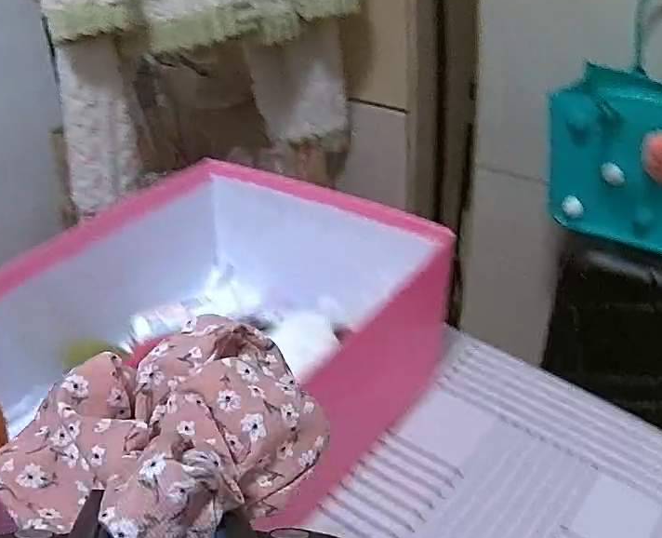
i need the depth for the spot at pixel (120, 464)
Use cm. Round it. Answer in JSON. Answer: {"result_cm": 13}
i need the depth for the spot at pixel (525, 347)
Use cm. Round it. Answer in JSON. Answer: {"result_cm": 129}
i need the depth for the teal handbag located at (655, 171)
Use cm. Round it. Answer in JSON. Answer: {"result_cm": 83}
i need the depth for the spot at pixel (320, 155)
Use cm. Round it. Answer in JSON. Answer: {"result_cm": 137}
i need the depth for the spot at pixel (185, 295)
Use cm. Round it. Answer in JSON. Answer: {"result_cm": 54}
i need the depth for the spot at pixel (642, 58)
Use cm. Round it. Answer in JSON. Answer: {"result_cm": 95}
